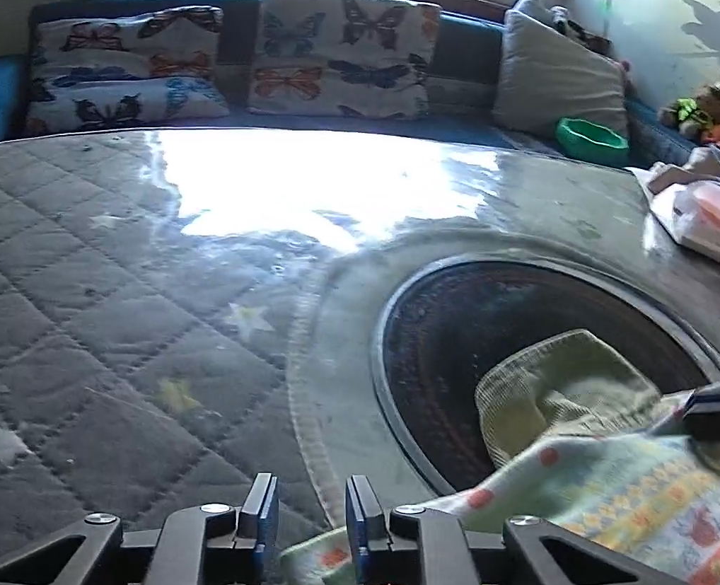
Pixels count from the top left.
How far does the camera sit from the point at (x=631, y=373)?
The camera is 265 mm from the point at (x=631, y=373).
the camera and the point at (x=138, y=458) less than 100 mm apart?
no
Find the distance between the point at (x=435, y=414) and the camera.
The point at (x=435, y=414) sits about 238 mm away.
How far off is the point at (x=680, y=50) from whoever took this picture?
Close to 1817 mm.
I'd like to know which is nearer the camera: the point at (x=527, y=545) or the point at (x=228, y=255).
The point at (x=527, y=545) is closer to the camera.
